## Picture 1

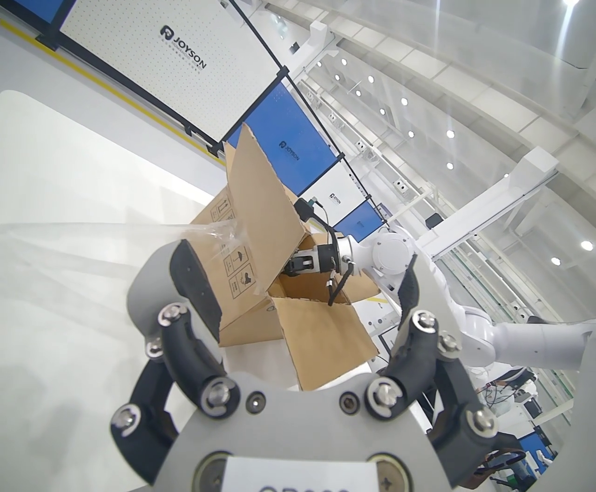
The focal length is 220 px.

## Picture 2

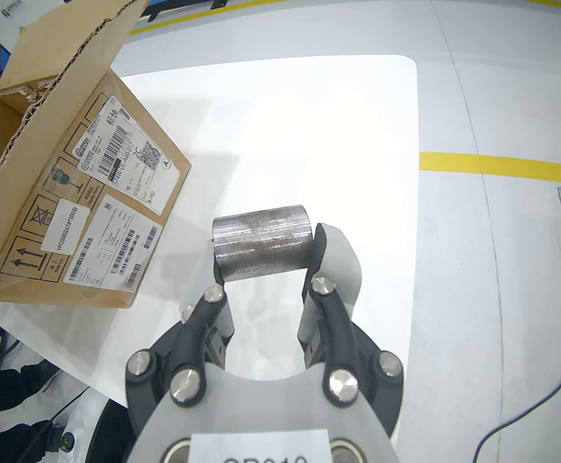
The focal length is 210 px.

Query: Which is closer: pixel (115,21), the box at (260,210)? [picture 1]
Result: Should be the box at (260,210).
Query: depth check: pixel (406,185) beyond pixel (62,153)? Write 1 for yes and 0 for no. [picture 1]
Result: 1
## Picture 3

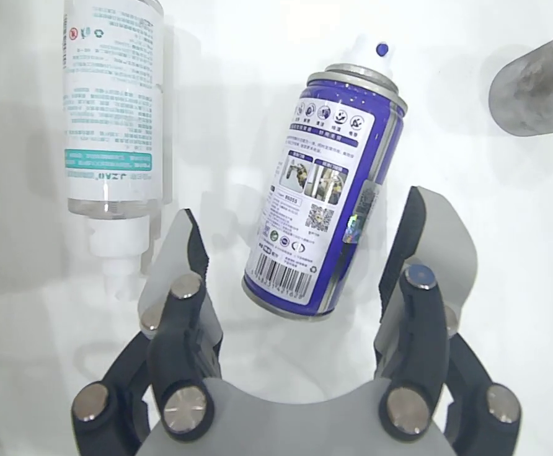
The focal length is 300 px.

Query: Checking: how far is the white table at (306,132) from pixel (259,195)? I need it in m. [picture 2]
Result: The distance is about 0.122 meters.
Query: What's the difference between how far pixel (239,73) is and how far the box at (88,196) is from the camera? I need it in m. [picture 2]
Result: Just about 0.184 meters.
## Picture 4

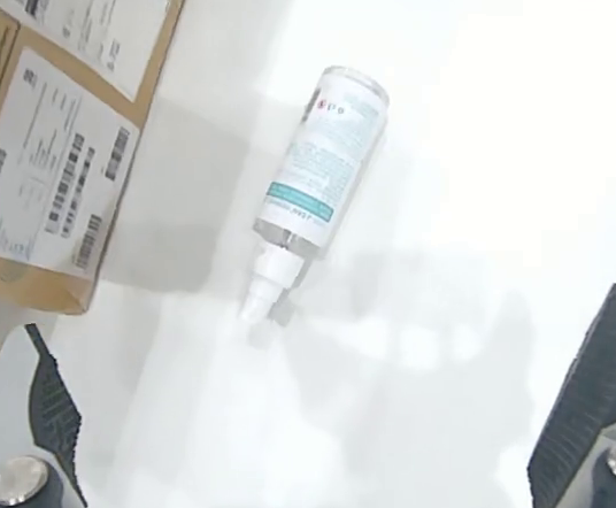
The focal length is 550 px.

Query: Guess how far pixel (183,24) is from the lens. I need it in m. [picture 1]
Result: Depth: 1.623 meters.
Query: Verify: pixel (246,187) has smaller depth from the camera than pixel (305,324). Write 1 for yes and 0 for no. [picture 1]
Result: 0
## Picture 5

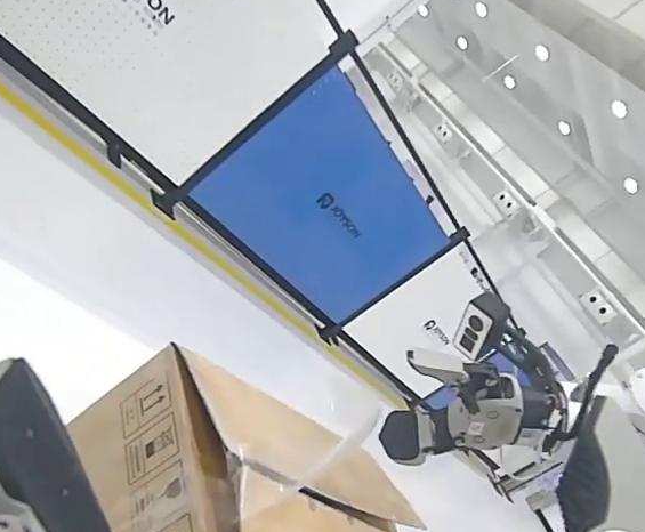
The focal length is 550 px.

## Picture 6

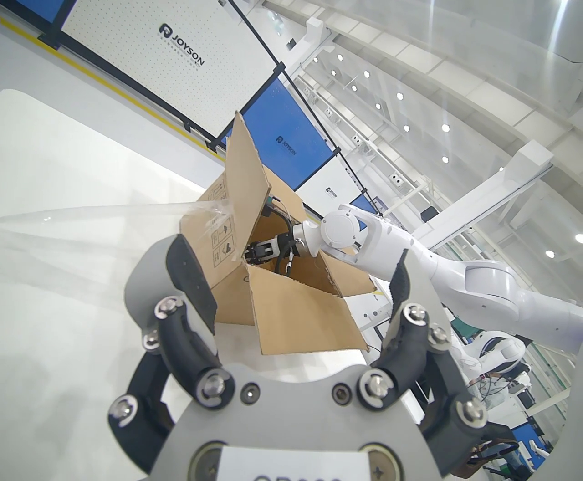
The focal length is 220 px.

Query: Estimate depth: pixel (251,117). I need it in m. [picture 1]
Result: 2.386 meters, roughly.
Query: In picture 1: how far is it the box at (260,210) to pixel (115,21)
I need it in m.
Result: About 2.378 meters, straight-line.
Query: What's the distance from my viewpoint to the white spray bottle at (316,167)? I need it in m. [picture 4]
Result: The camera is 0.280 meters from the white spray bottle at (316,167).
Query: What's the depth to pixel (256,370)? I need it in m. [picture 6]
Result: About 0.410 meters.
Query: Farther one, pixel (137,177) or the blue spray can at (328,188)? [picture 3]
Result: I think pixel (137,177).
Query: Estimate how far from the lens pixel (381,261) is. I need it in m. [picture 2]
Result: It's roughly 0.237 meters from the lens.
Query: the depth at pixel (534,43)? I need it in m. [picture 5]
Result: Roughly 8.110 meters.
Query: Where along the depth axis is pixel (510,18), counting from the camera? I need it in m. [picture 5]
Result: It's roughly 8.206 meters from the lens.
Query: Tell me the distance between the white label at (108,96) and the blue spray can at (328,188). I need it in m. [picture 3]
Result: They're about 0.093 meters apart.
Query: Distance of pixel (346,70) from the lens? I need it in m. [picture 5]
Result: I'd say 2.671 meters.
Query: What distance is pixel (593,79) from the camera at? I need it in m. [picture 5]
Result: It's roughly 8.008 meters from the lens.
